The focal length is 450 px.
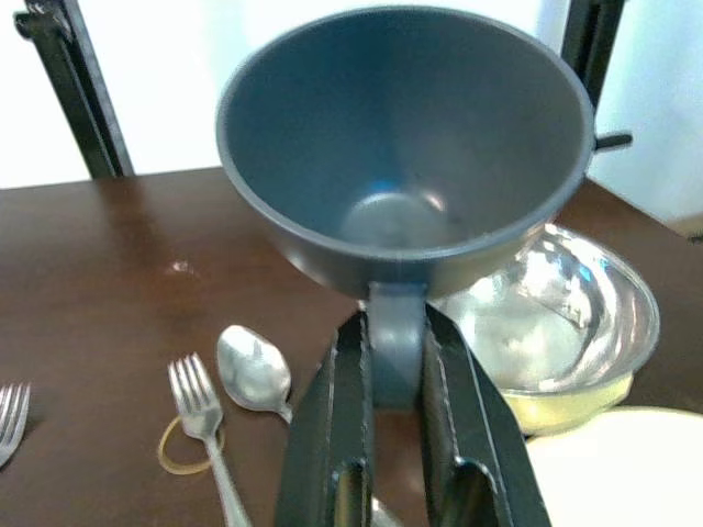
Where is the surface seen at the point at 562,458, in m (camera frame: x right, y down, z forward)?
(0.101, 0.097, 0.220)

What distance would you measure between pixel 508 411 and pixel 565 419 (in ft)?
0.54

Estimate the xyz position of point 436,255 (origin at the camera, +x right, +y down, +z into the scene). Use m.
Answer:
(0.015, -0.001, 0.084)

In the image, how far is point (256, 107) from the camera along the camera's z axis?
120 millimetres

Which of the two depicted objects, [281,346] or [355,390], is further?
[281,346]

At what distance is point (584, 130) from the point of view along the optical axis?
0.09m

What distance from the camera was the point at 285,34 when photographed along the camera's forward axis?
0.12 m

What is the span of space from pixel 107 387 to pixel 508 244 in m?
0.30

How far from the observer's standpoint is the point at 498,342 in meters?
0.27

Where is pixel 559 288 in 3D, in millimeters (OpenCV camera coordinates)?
(129, 17, 287)

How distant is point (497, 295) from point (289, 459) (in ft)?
0.81

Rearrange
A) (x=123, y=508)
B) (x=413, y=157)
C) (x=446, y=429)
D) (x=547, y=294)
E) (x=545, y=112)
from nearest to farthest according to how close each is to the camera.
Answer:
(x=446, y=429) < (x=545, y=112) < (x=413, y=157) < (x=123, y=508) < (x=547, y=294)

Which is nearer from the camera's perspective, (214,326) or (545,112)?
(545,112)

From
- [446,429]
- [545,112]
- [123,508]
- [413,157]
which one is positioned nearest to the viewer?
[446,429]

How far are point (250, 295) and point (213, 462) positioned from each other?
15.1 centimetres

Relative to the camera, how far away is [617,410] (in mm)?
239

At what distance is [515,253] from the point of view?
9.2 centimetres

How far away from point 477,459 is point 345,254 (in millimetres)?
41

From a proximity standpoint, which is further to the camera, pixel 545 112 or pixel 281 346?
pixel 281 346

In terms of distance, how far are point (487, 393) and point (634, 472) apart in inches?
7.91

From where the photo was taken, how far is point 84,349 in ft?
1.07

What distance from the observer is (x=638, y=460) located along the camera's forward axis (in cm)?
22.3

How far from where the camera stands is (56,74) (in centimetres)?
64.2
